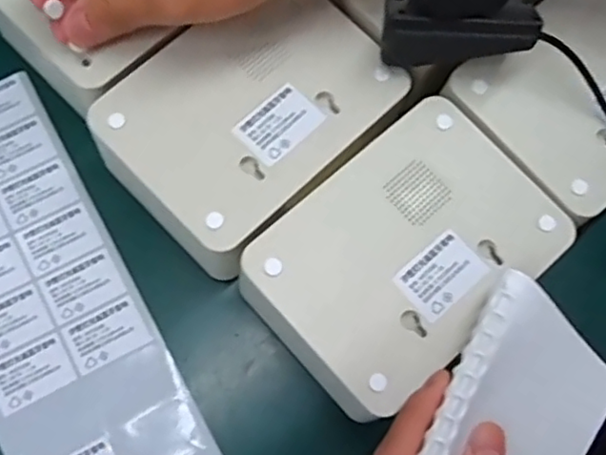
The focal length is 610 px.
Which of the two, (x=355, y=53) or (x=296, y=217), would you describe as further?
(x=355, y=53)

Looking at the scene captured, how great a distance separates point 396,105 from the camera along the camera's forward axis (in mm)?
320

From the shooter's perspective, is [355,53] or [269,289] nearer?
[269,289]

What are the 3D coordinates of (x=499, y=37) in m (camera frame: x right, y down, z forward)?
(0.092, -0.089, 0.299)

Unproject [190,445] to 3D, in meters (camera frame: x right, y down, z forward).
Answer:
(-0.058, 0.112, 0.307)

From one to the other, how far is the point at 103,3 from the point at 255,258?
0.136 metres

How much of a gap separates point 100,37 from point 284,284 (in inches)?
5.86

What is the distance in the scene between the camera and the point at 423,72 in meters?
0.320

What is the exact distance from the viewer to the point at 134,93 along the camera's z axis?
307mm

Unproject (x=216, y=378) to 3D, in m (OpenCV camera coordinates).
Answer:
(-0.046, 0.081, 0.322)

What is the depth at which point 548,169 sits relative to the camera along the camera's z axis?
1.039ft

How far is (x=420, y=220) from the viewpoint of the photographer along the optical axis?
0.992ft

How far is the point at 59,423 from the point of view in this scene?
304 mm

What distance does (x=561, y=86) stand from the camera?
335 millimetres

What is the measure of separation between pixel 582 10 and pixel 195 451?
31.3 cm

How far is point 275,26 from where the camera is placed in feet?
1.069

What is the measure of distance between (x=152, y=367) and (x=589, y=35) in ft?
0.963

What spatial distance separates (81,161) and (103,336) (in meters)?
0.101

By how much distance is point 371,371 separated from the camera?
27.7 cm

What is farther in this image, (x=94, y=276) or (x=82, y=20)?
(x=94, y=276)

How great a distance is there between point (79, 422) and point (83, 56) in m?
0.186
